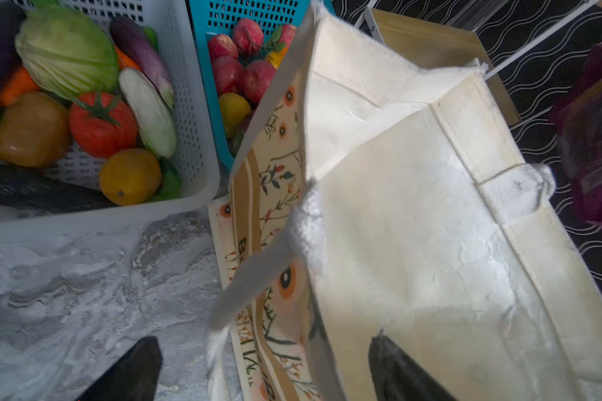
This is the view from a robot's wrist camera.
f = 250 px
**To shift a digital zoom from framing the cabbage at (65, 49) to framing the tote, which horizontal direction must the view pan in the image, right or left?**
Right.

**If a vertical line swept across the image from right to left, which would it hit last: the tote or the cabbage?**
The cabbage.

